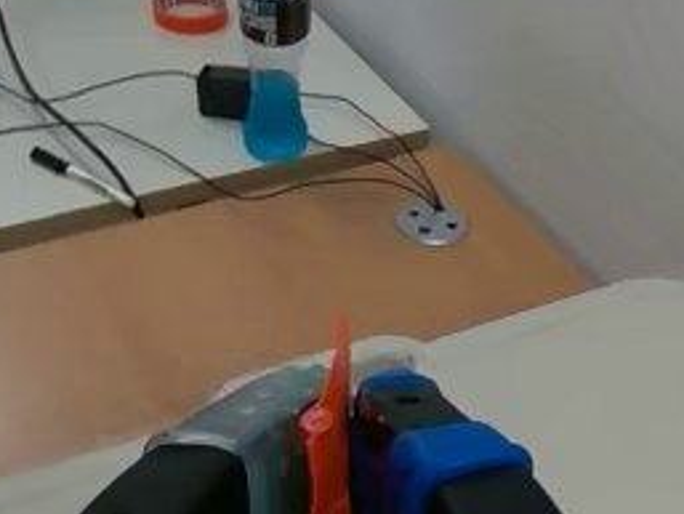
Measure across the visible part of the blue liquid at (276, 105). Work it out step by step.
Real size ≈ 9.2 cm
Opposite edges: (276, 73), (276, 161)
Size in the image = 161 - 73 = 88 px
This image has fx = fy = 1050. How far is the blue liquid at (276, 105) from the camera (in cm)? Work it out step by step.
Distance = focal length * real size / size in the image = 1050 * 9.2 / 88 = 109.8 cm
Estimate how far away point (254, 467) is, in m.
0.10
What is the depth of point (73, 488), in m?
0.53
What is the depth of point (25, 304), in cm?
92.5
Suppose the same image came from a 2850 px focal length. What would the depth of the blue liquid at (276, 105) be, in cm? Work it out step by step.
Distance = focal length * real size / size in the image = 2850 * 9.2 / 88 = 298.0 cm
